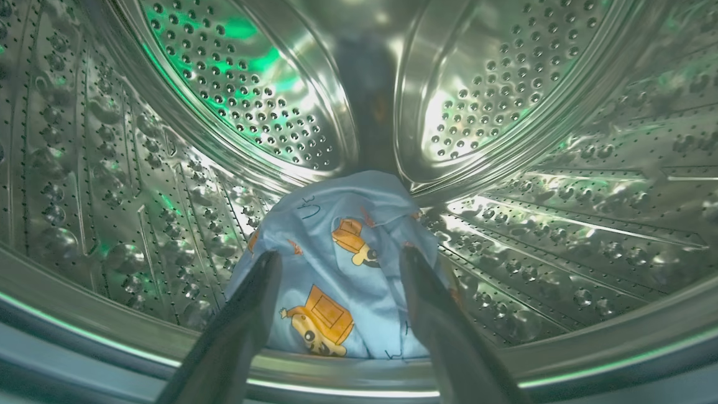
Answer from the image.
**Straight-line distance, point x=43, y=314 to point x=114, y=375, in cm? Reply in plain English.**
The 3D distance between point x=43, y=314 and point x=114, y=375 comes to 4.4 cm.

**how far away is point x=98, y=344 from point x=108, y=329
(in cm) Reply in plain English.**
Measured point to point, point x=108, y=329 and point x=98, y=344 are 0.7 cm apart.

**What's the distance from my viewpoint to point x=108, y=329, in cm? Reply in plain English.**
Point x=108, y=329 has a depth from the camera of 14.4 cm.

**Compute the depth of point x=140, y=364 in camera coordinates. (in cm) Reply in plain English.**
The picture puts point x=140, y=364 at a depth of 14.7 cm.

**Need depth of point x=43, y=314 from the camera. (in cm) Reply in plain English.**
In camera coordinates, point x=43, y=314 has a depth of 12.9 cm.

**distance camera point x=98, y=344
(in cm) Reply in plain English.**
The distance between the lens and point x=98, y=344 is 14.1 cm.

